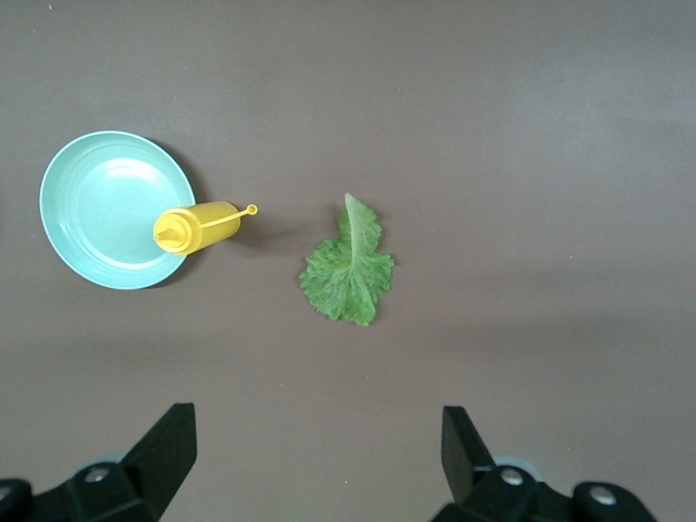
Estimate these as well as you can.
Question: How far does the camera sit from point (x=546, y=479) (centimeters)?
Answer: 61.6 centimeters

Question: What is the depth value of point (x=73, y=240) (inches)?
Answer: 21.4 inches

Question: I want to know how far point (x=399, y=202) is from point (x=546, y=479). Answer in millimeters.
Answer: 463 millimeters

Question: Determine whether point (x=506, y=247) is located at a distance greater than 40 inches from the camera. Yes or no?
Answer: no

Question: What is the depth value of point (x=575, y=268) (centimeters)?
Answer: 55.4 centimeters

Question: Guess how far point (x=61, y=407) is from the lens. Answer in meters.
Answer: 0.608 meters

